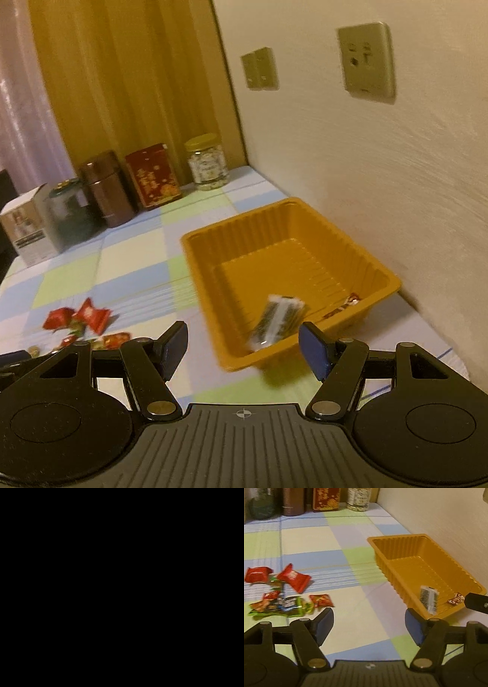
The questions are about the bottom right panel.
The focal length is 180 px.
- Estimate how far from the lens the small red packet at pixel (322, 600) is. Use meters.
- 0.350 meters
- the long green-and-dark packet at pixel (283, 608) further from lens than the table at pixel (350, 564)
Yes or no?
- no
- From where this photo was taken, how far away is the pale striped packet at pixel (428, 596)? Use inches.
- 15.4 inches
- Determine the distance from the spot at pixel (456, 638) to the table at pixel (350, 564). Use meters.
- 0.398 meters
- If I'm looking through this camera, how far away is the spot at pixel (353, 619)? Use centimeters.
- 35.1 centimeters
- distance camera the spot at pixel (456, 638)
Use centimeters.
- 8.7 centimeters
